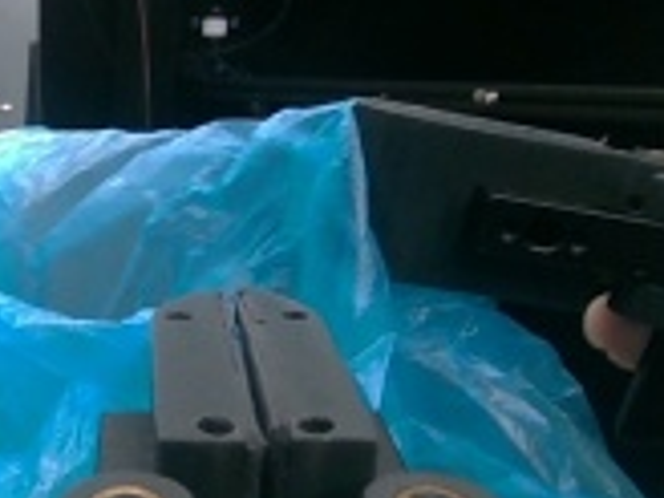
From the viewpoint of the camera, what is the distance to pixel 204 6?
1512 mm

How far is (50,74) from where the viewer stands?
135.2 cm

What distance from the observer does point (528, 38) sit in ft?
4.041

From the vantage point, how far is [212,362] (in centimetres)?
9.6

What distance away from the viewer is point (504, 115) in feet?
3.944

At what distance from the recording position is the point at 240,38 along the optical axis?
153.0 centimetres

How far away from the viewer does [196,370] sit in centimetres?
9.3

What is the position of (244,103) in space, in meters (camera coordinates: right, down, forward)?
(-0.152, -0.245, 1.513)

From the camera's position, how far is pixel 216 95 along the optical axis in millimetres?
1523

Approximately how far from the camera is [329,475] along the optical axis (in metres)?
0.080
